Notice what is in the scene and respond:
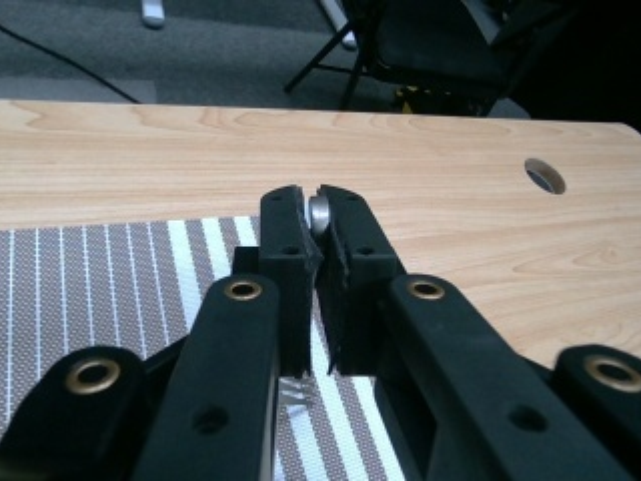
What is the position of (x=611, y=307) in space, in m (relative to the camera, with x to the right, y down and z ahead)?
(0.247, 0.057, 0.391)

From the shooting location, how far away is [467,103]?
1.45m

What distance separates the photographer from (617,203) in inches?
19.52

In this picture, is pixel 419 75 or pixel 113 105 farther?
pixel 419 75

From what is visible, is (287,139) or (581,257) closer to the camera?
(287,139)

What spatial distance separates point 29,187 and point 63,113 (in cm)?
7.1

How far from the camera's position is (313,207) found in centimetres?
10.8

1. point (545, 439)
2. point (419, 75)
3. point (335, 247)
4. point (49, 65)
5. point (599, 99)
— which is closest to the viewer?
point (545, 439)

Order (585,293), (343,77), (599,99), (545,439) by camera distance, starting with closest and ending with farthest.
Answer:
(545,439), (585,293), (599,99), (343,77)

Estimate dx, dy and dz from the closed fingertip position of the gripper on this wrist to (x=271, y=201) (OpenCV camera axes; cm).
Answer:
(-0.8, -0.5, 0.0)

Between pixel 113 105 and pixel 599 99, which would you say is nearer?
pixel 113 105

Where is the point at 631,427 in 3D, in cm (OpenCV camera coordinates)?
(3.6, 2.2, 5.4)

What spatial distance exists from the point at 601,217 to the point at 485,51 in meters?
0.85

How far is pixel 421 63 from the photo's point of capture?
1038 mm

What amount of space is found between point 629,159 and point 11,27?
5.185 feet

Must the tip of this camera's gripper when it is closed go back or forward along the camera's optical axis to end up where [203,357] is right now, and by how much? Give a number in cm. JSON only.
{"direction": "back", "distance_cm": 4.8}

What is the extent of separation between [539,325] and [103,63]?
4.599 ft

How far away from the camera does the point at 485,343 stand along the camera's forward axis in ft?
0.21

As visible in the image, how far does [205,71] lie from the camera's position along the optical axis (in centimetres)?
142.6

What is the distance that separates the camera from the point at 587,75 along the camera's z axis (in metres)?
1.33

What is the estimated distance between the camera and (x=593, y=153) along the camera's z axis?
54.5 centimetres

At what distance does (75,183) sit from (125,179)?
0.103 feet

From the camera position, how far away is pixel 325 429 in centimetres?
24.2

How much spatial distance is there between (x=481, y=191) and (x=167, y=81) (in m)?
1.21

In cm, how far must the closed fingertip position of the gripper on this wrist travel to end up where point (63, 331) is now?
18.2

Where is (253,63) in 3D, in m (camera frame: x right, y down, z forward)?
(-0.242, -0.635, 1.539)

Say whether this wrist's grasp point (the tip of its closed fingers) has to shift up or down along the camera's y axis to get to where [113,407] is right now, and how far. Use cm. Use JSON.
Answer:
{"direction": "down", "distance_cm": 2.5}
